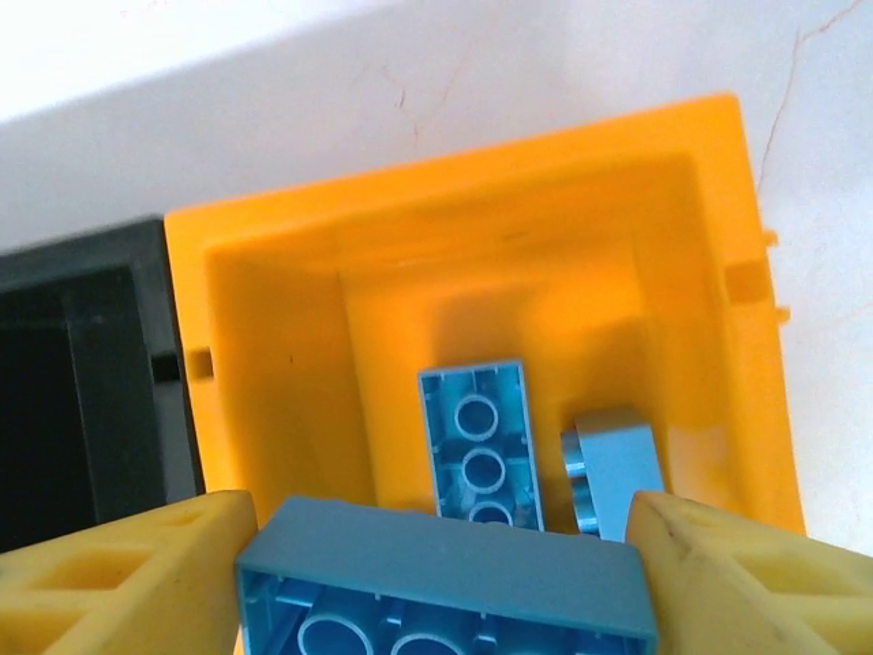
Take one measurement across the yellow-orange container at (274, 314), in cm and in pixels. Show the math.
Actual size ~ 12.2 cm
Edge pixels: (193, 400), (786, 310)
Size in the image = sqrt((786 - 193)**2 + (400 - 310)**2) = 600 px
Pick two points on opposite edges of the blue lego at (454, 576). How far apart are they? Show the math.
Actual size ~ 6.2 cm
Edge pixels: (239, 576), (644, 576)
Size in the image = 644 - 239 = 405 px
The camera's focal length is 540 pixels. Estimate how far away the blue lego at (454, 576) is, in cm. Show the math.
Depth = focal length * actual size / size in the image = 540 * 6.2 / 405 = 8.3 cm
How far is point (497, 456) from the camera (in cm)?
15.7
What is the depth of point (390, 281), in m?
0.187
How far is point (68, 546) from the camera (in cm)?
7.1
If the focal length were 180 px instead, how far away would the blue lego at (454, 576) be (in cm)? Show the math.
Depth = focal length * actual size / size in the image = 180 * 6.2 / 405 = 2.8 cm
